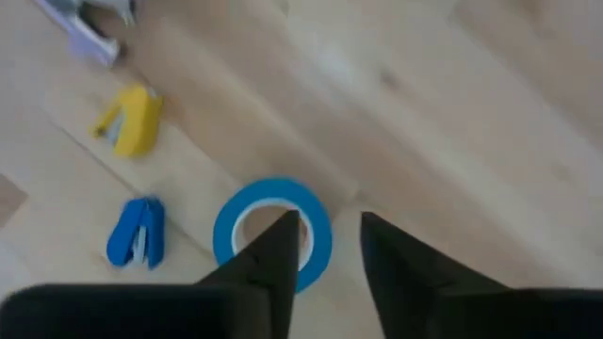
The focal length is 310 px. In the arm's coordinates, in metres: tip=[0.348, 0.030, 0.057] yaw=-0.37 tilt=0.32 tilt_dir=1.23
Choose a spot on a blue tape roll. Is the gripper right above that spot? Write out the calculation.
Blue tape roll: pixel (316, 218)
Going straight down, the gripper lands at: (324, 205)
Error right in the picture ≈ -0.004 m
Error up in the picture ≈ -0.007 m
Picture right, in the arm's axes = (cos(yaw), sin(yaw)) = (cos(-0.37), sin(-0.37)) = (0.932, -0.362)
Picture up, in the arm's axes = (-sin(yaw), cos(yaw)) = (0.362, 0.932)
Move = error right × picture right + error up × picture up = -0.004 × (0.932, -0.362) + (-0.007) × (0.362, 0.932) = (-0.006, -0.005) m
New position = tip + move = (0.348, 0.030) + (-0.006, -0.005) = (0.342, 0.025) m
Length of the move = √((-0.006)² + (-0.005)²) = 0.008 m
Lined up (within 0.02 m)? 0.008 < 0.02, so yes
